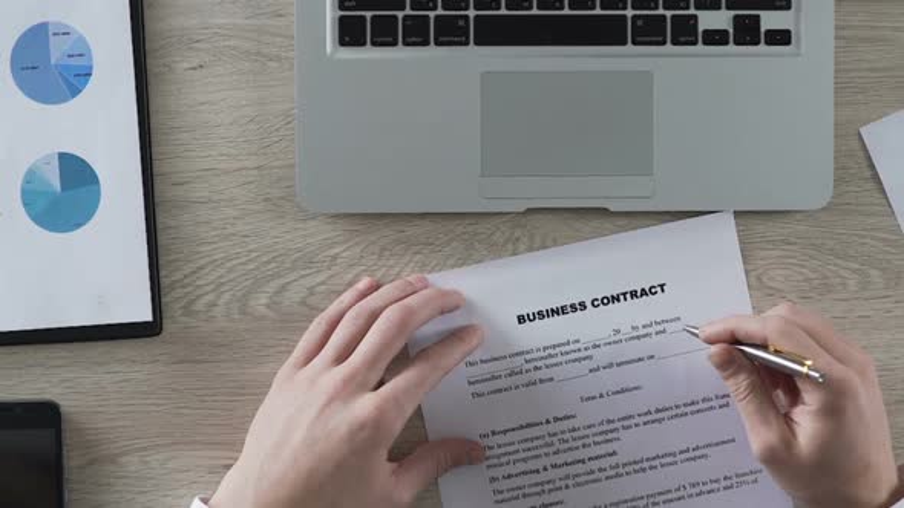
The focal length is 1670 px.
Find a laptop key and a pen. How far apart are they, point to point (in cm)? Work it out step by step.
Laptop key: at (550, 29), depth ≈ 103.9 cm
Pen: at (774, 358), depth ≈ 98.9 cm
Offset in the image plane ≈ 24.0 cm
Depth offset = 103.9 - 98.9 = 5.0 cm
Total distance = √(offset in the image plane² + depth offset²) = √(24.0² + 5.0²) = 24.5 cm
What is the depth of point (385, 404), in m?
1.002
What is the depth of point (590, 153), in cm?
104.3
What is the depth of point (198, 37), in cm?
107.3
